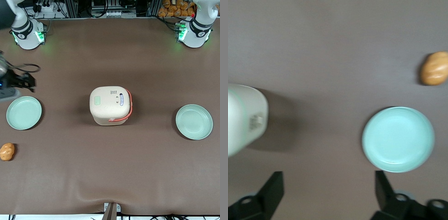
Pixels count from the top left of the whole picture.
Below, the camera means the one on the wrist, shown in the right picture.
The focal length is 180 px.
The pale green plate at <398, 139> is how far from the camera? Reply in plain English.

519 mm, roughly.

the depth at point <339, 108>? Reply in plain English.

Around 525 mm.

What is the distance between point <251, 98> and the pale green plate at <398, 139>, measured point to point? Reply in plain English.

It's about 417 mm.

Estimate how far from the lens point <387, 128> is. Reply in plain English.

Depth: 515 mm.

